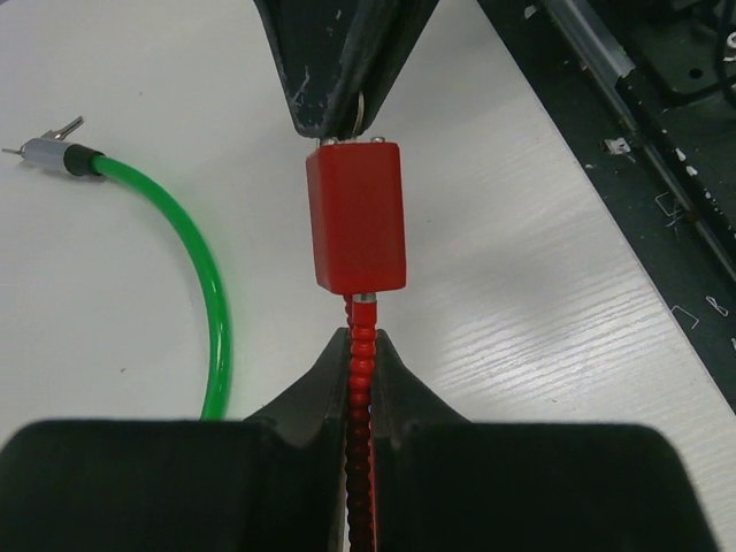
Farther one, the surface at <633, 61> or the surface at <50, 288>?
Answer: the surface at <50, 288>
